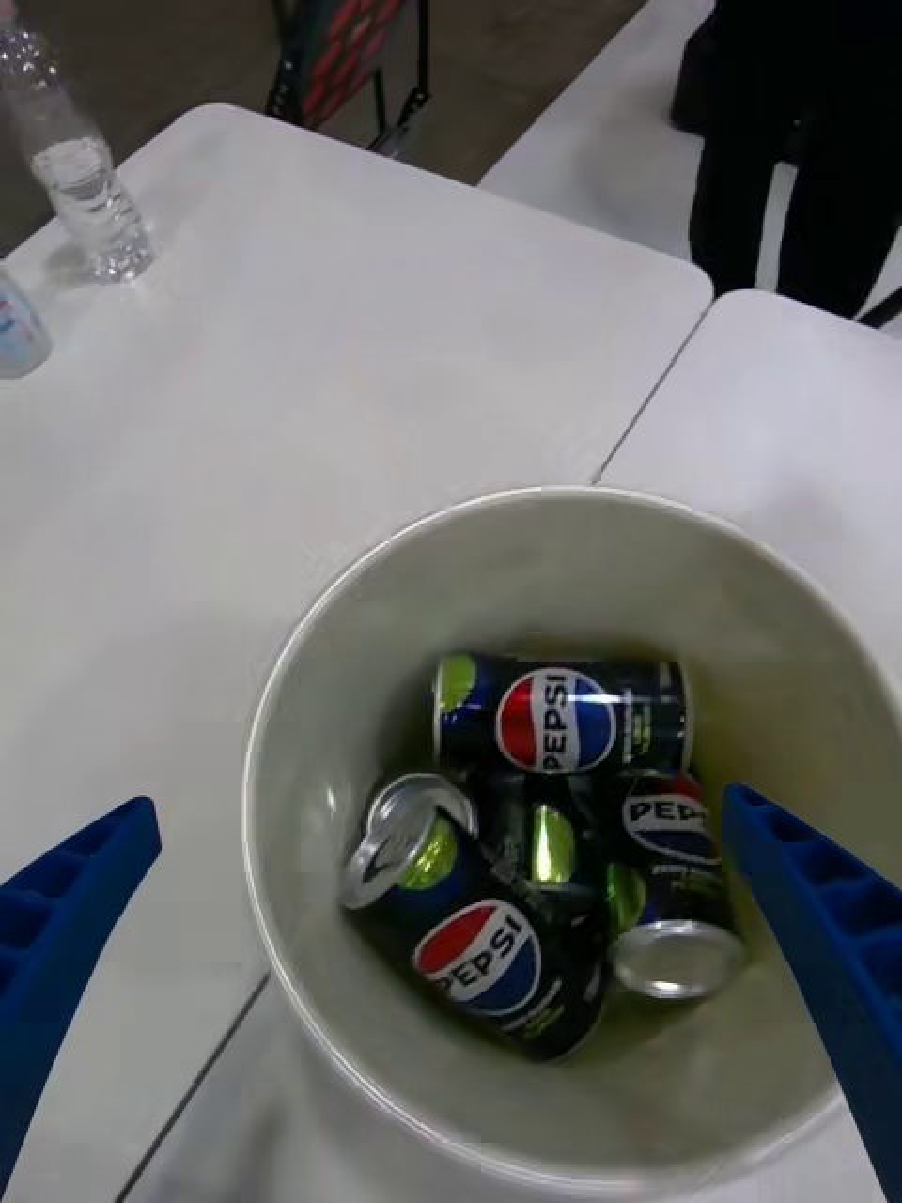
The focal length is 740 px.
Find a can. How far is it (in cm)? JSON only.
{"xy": [474, 711], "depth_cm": 30.7}
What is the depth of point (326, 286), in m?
0.65
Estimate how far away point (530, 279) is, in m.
0.64
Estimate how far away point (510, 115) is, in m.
2.11
